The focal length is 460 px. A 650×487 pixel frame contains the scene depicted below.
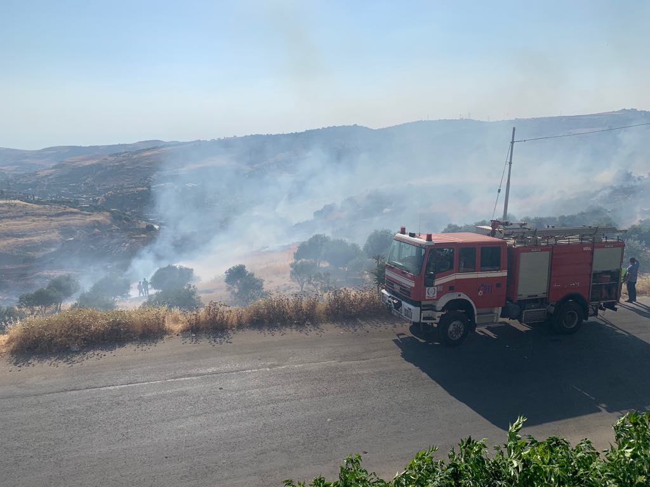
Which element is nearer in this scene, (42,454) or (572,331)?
(42,454)

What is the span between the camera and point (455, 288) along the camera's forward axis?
9.63m

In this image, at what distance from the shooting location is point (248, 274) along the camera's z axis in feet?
99.5

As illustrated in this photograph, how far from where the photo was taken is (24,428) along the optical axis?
639 cm

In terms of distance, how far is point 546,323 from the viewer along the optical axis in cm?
1079

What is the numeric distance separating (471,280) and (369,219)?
4670 centimetres

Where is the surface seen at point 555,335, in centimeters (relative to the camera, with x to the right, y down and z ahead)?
(532, 211, 1051)

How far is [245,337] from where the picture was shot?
9.95 meters

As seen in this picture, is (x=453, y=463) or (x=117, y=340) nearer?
(x=453, y=463)

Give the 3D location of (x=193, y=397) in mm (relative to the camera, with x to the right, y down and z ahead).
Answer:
(-2131, 2491, 7375)

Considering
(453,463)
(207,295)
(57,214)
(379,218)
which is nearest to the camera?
(453,463)

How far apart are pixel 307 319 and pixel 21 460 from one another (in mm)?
6305

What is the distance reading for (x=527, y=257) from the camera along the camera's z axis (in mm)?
9984

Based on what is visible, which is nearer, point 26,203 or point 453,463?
point 453,463

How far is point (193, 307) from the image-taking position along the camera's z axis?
70.9 ft

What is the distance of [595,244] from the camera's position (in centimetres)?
1046

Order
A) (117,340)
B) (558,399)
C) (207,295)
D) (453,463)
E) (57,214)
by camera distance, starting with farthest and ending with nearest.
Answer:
(57,214) → (207,295) → (117,340) → (558,399) → (453,463)

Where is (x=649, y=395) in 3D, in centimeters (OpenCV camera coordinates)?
(551, 258, 773)

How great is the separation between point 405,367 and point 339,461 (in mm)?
3104

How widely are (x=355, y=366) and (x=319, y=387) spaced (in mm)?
1059

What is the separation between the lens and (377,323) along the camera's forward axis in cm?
1101

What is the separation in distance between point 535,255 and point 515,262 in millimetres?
476

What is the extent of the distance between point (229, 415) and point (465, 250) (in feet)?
18.8
